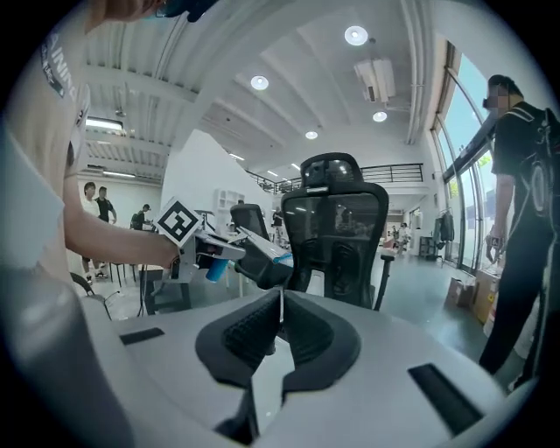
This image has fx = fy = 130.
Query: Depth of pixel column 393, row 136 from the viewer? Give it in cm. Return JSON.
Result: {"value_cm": 378.2}
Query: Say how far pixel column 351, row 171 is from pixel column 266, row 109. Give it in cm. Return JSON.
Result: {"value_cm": 642.1}
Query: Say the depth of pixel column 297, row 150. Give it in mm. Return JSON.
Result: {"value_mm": 6326}
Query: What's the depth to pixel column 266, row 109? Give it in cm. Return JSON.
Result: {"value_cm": 466.9}
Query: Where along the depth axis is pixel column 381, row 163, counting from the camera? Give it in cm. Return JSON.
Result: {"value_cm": 438.7}
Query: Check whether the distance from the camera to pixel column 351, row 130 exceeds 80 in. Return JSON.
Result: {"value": true}
